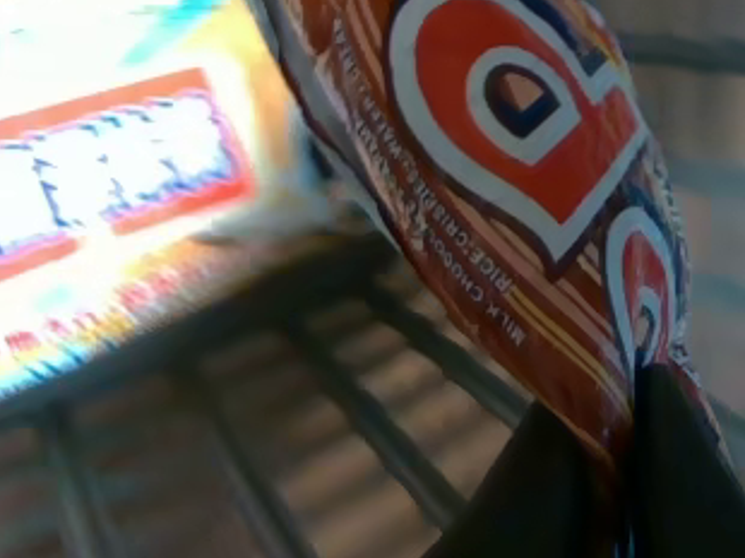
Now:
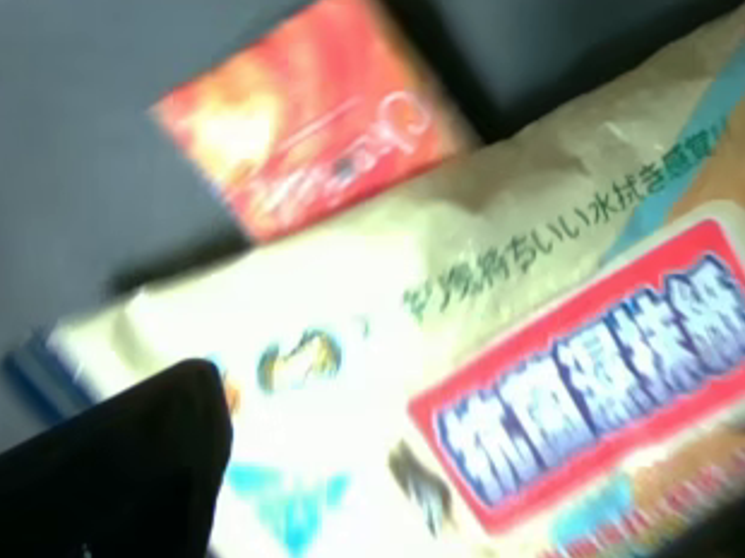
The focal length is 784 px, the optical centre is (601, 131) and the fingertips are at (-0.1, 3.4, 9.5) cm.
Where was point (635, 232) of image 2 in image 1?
[132, 59]
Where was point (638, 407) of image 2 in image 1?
[107, 208]
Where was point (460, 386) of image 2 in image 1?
out of view
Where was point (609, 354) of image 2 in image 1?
[85, 157]
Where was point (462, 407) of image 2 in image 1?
out of view
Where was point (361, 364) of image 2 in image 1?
out of view
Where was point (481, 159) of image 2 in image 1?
out of view
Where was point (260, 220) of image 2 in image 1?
out of view
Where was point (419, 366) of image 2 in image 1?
out of view
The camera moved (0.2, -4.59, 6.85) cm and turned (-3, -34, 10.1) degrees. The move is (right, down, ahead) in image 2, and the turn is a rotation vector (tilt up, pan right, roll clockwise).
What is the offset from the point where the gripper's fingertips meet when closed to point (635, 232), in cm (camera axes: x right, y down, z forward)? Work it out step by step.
In image 1: (132, 59)
Lens distortion: small
Without the rotation = (132, 59) rotated by (3, 34, -10.1) degrees = (633, 63)
Disparity in y = 63 − 232 = -169 px
Pixels from centre = 63 − 131 = -68 px
Depth = (focal length × move down − pixels from centre × move ahead) ÷ disparity = (784 × (-4.59) − (-68) × 6.85) ÷ (-169) = (-3598.56 − (-465.8)) ÷ (-169) = -3132.76 ÷ (-169) = 18.5 cm
Right of the camera = (x − centre x) × depth ÷ focal length = (635 − 601) × 18.5 ÷ 784 = 0.8 cm
Down from the camera = (y − centre y) × depth ÷ focal length = (232 − 131) × 18.5 ÷ 784 = 2.4 cm
Offset = (right, down, depth) − fingertips = (0.8, 2.4, 18.5) − (-0.1, 3.4, 9.5) = (0.9, -1.0, 9.0) cm
Would the fingertips close on that exact spot? no
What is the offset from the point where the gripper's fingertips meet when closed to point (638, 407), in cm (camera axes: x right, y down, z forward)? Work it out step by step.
In image 1: (107, 208)
Lens distortion: small
Without the rotation = (107, 208) rotated by (3, 34, -10.1) degrees = (638, 192)
Disparity in y = 192 − 407 = -215 px
Pixels from centre = 192 − 131 = 61 px
Depth = (focal length × move down − pixels from centre × move ahead) ÷ disparity = (784 × (-4.59) − 61 × 6.85) ÷ (-215) = (-3598.56 − 417.85) ÷ (-215) = -4016.41 ÷ (-215) = 18.7 cm
Right of the camera = (x − centre x) × depth ÷ focal length = (638 − 601) × 18.7 ÷ 784 = 0.9 cm
Down from the camera = (y − centre y) × depth ÷ focal length = (407 − 131) × 18.7 ÷ 784 = 6.6 cm
Offset = (right, down, depth) − fingertips = (0.9, 6.6, 18.7) − (-0.1, 3.4, 9.5) = (1.0, 3.2, 9.2) cm
Would the fingertips close on that exact spot? no
